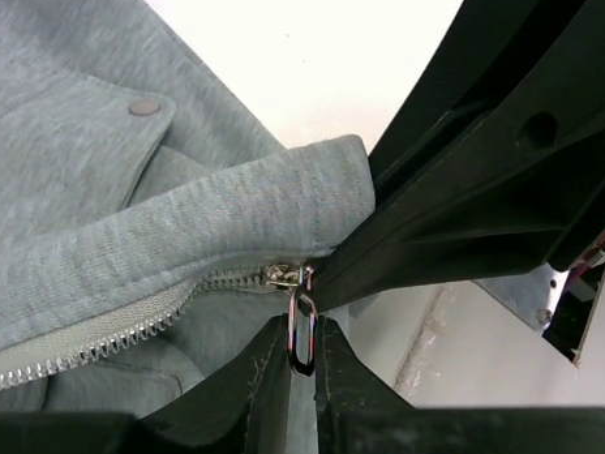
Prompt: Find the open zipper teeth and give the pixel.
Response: 86,350

